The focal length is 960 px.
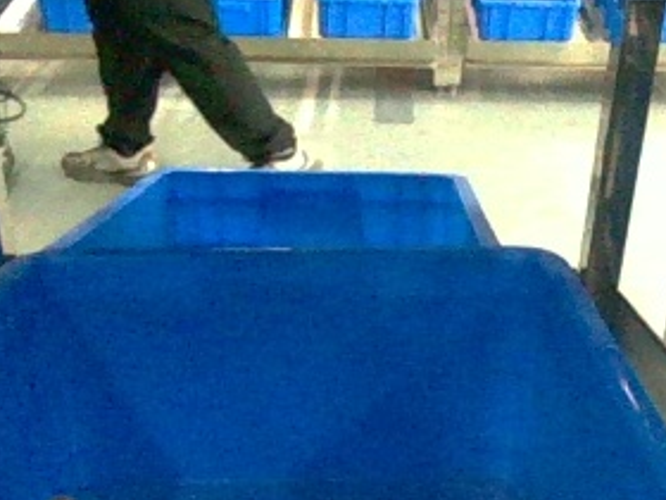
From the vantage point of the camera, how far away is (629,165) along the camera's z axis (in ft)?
3.255

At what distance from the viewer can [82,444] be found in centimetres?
60.7

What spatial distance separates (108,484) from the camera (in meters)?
0.620

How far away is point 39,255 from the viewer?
1.940 feet

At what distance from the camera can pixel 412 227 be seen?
1.037 metres

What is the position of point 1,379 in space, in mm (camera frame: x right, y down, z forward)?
(-176, 70, 512)

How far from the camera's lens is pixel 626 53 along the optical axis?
3.135ft

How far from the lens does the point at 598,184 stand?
1.008 meters

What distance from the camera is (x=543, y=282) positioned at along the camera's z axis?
1.879 ft

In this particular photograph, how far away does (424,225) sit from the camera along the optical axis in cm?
102.1
